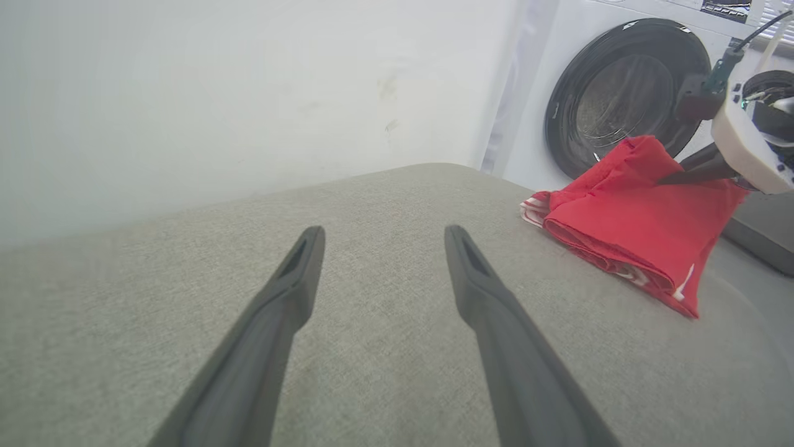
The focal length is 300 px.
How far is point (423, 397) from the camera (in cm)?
15.7
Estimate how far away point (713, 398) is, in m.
0.196
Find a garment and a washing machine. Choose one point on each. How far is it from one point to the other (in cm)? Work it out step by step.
Garment: at (641, 227), depth ≈ 30.1 cm
Washing machine: at (608, 53), depth ≈ 78.3 cm
Gap in the image plane ≈ 54.4 cm
Depth gap = 78.3 - 30.1 = 48.2 cm
Distance = √(gap in the image plane² + depth gap²) = √(54.4² + 48.2²) = 72.7 cm
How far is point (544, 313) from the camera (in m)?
0.231
